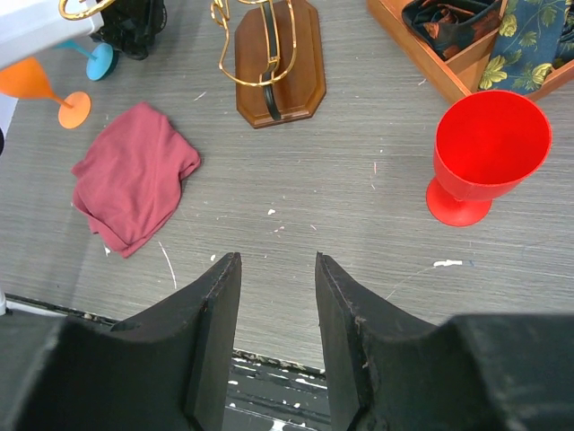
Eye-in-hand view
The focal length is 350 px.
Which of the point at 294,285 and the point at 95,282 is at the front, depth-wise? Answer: The point at 294,285.
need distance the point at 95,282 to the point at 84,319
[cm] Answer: 5.8 cm.
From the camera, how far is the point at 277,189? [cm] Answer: 50.2 cm.
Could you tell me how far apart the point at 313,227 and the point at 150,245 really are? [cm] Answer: 25.5 cm.
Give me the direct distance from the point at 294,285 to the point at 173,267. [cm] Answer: 18.6 cm.
